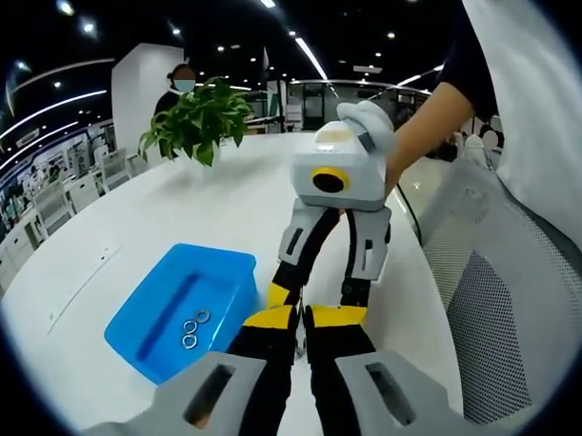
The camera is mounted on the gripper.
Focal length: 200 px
shallower of the spot at pixel x=176, y=63 and the spot at pixel x=424, y=168: the spot at pixel x=176, y=63
depth reading for the spot at pixel x=215, y=242: 32.9 cm
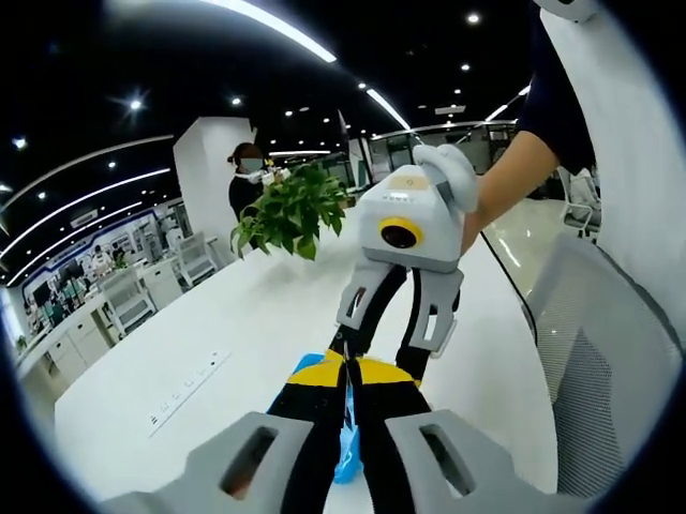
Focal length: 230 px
shallower of the spot at pixel x=345, y=270 and the spot at pixel x=219, y=199: the spot at pixel x=345, y=270
depth reading for the spot at pixel x=288, y=357: 38.1 cm
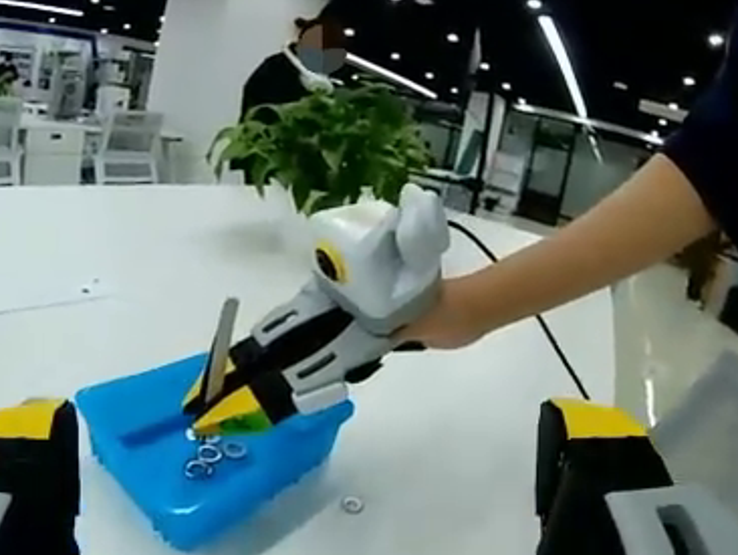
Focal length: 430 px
shallower of the spot at pixel x=190, y=99 and the spot at pixel x=523, y=368: the spot at pixel x=523, y=368
depth reading for the spot at pixel x=525, y=210: 553.7 cm
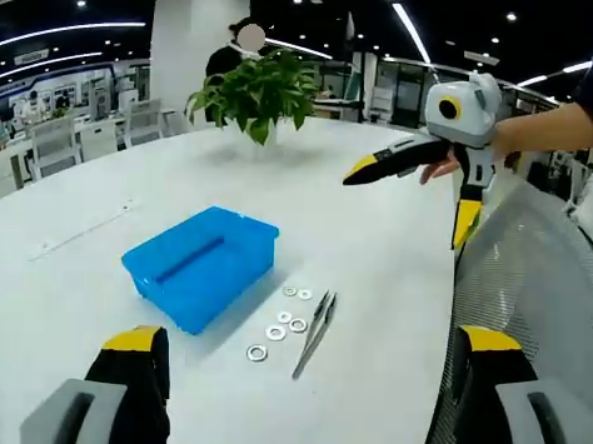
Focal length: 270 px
shallower of the spot at pixel x=269, y=359 and the spot at pixel x=199, y=126: the spot at pixel x=269, y=359
depth reading for the spot at pixel x=390, y=229: 44.8 cm
